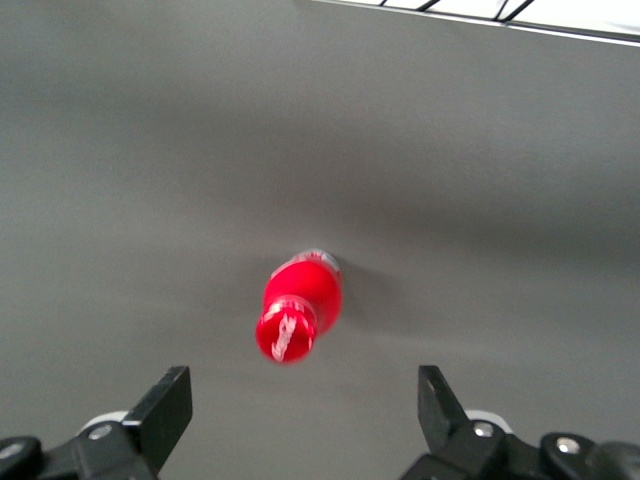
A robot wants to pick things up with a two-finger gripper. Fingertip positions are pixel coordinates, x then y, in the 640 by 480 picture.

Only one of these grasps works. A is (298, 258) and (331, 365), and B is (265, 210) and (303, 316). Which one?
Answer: A

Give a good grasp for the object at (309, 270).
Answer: [[248, 290], [339, 322]]

